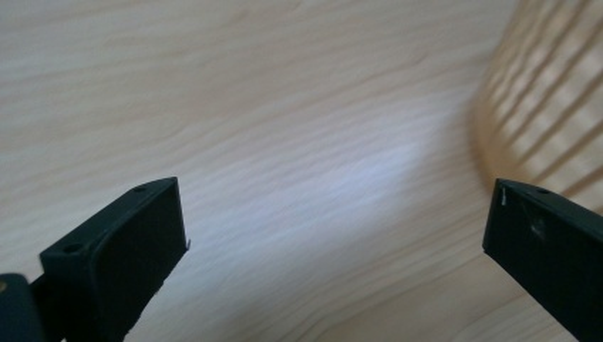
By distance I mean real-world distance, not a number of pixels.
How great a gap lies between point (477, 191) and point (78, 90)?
0.23 metres

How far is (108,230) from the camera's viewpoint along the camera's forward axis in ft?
0.20

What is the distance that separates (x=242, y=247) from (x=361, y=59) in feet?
0.46

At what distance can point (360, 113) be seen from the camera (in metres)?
0.18

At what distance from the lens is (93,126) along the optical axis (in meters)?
0.17

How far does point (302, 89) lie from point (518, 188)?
13.4 cm

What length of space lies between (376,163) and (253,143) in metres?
0.07

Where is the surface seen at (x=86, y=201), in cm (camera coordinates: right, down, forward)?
(-10.3, 1.4, 14.6)

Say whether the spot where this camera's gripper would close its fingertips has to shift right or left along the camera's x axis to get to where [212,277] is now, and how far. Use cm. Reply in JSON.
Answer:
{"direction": "left", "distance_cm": 4.7}

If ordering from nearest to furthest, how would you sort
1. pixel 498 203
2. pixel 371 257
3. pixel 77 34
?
pixel 498 203 < pixel 371 257 < pixel 77 34

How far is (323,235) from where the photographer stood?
0.14 m

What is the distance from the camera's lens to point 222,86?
0.19 metres

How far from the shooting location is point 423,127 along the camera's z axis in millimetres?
173

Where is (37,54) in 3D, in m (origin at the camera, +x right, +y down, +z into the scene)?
(-0.171, -0.075, 0.199)

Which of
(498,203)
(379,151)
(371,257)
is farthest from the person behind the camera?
(379,151)

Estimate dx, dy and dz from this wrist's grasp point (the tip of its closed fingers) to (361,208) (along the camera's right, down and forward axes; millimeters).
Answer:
(19, 10, 34)

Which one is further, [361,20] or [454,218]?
[361,20]

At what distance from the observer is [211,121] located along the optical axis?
0.564 ft

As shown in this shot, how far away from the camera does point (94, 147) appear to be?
0.532 ft

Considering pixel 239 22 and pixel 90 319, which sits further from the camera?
pixel 239 22

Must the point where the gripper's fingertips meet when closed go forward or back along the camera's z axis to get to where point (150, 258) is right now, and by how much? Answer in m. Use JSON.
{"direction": "back", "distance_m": 0.042}

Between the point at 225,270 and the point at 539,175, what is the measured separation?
5.71 inches

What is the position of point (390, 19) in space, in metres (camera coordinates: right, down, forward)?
(0.065, -0.111, 0.224)

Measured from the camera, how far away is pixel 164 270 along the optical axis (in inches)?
3.02

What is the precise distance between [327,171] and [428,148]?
0.06 m

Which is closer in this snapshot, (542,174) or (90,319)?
(90,319)

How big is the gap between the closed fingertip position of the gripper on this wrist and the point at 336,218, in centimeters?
3.5
